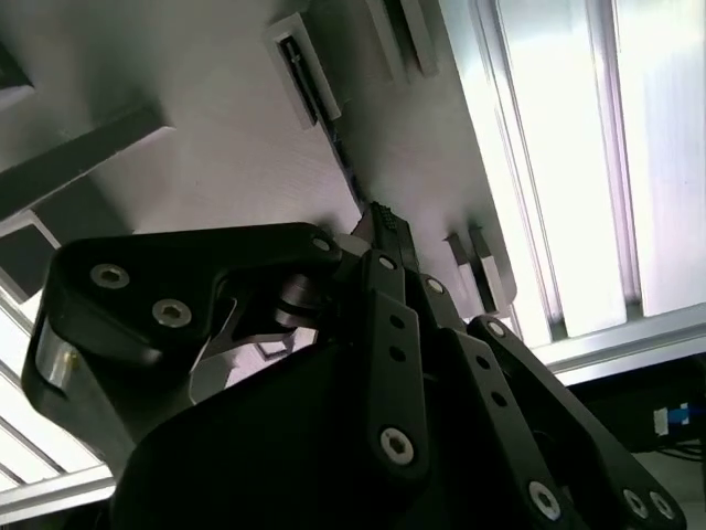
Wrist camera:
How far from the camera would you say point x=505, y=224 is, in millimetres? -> 204 millimetres
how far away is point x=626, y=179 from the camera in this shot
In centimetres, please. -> 19.1 centimetres
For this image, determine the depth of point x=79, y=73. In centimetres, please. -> 17.0 centimetres
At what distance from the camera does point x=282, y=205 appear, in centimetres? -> 19.7 centimetres
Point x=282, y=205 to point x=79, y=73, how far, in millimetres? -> 94 millimetres
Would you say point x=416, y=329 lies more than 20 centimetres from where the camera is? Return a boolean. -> false
